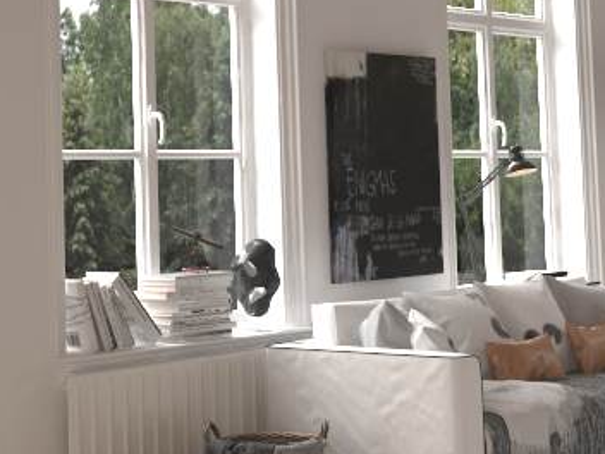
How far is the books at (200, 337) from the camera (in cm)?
540.9
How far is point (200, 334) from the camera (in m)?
5.390
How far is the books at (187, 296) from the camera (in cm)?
541.3
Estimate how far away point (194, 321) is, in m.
5.407
